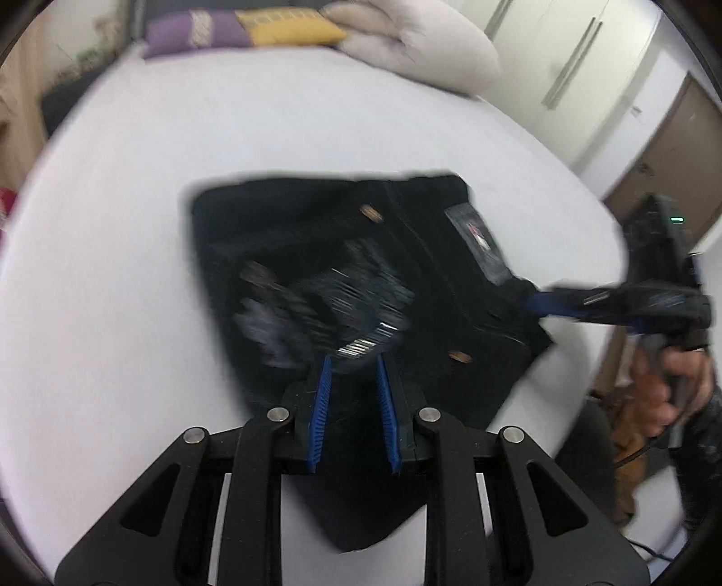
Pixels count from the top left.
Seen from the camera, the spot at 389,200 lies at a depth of 16.7 cm.
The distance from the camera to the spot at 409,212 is 16.6 cm.
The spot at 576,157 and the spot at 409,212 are 216.0 cm apart.
